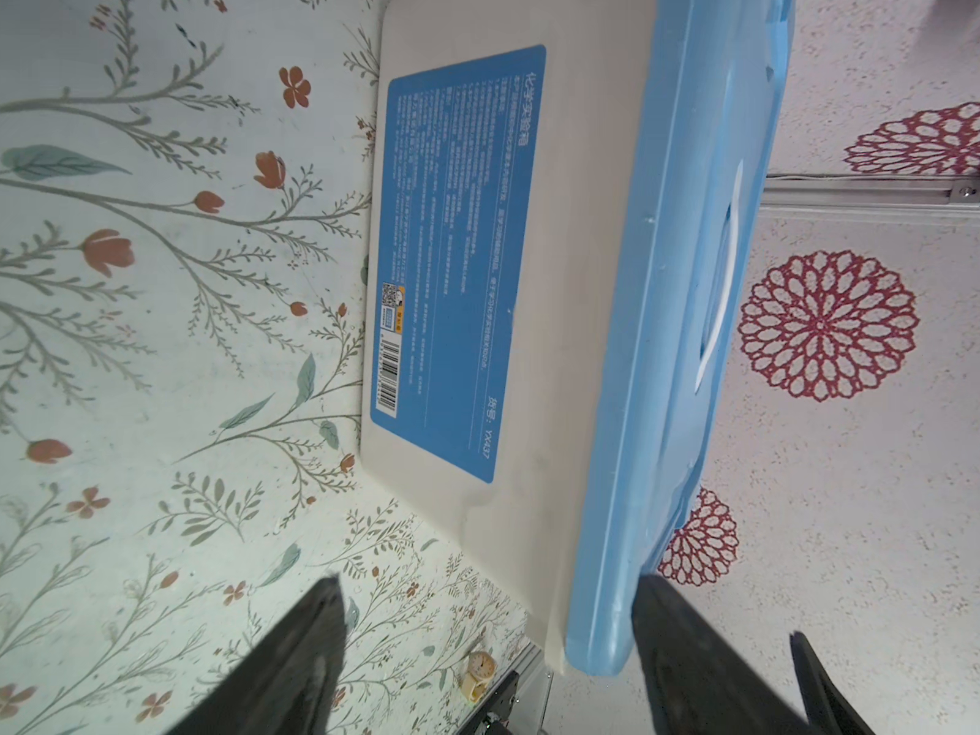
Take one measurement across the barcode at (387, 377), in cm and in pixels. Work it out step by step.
Actual size ~ 4.1 cm
Edges: (387, 413), (389, 340)
Apparent size = sqrt((389 - 387)**2 + (413 - 340)**2) = 73 px
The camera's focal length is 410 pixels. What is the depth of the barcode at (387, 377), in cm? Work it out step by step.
Distance from the camera = focal length * actual size / apparent size = 410 * 4.1 / 73 = 23.0 cm
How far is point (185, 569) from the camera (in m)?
0.20
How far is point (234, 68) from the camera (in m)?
0.18
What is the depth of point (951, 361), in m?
0.54
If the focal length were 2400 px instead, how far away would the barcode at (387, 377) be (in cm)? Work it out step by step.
Distance from the camera = focal length * actual size / apparent size = 2400 * 4.1 / 73 = 134.8 cm
